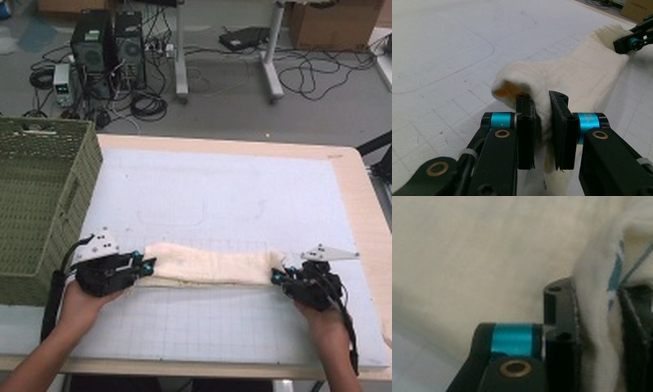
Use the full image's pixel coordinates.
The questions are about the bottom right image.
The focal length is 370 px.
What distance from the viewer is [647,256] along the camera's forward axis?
9.6 cm

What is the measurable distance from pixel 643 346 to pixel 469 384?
3.5cm

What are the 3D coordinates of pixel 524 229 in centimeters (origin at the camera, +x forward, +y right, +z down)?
(12.7, 0.1, -2.2)

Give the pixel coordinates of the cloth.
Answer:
(406, 220)

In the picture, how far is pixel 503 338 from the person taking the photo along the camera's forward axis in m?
0.083

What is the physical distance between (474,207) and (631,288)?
0.073 meters

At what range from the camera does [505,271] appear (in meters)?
0.119

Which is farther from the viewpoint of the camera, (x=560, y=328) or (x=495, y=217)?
(x=495, y=217)

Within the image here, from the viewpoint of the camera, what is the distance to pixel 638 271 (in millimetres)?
95

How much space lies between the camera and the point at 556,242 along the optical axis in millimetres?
119

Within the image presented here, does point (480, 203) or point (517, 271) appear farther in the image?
point (480, 203)

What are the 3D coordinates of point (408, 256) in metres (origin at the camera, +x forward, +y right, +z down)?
(0.131, -0.039, -0.013)

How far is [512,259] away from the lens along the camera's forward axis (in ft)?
0.398

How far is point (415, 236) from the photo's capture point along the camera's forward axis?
0.451 ft

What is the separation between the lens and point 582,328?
87mm

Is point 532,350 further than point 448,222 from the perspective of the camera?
No

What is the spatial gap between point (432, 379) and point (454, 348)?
18 millimetres

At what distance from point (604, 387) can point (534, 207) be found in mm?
73
